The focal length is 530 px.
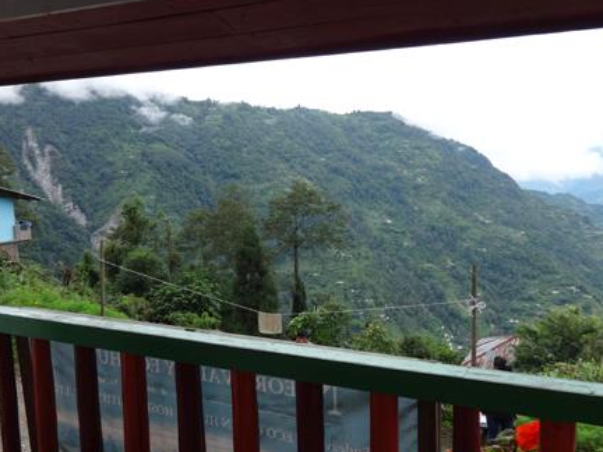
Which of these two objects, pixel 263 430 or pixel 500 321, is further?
pixel 500 321

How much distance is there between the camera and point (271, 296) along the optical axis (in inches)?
803

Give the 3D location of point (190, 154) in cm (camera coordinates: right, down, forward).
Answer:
(-561, -360, 2677)

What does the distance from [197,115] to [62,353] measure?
29765 mm

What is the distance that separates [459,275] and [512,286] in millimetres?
3226

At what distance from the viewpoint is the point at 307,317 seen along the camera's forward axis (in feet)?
57.2

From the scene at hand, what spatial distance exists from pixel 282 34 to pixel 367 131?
2402 cm

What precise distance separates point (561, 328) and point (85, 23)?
15.5m

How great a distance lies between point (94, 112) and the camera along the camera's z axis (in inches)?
1425

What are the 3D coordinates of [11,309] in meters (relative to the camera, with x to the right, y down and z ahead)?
(-1.12, 0.32, 1.99)

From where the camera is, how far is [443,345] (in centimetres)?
1422

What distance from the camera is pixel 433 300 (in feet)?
66.4

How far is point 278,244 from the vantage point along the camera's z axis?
2006cm

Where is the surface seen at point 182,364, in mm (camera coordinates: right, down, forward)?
(-383, 446, 1674)

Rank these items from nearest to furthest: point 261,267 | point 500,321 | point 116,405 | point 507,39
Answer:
point 507,39 → point 116,405 → point 500,321 → point 261,267

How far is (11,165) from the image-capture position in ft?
70.5

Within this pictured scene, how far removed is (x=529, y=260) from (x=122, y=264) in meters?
16.3

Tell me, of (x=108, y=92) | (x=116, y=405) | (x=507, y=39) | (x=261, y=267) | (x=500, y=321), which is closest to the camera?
(x=507, y=39)

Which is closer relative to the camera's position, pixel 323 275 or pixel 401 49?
pixel 401 49

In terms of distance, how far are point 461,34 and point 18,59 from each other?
5.15 feet

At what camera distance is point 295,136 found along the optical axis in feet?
84.2

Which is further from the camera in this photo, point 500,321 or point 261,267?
point 261,267

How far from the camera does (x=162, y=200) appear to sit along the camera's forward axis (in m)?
25.2
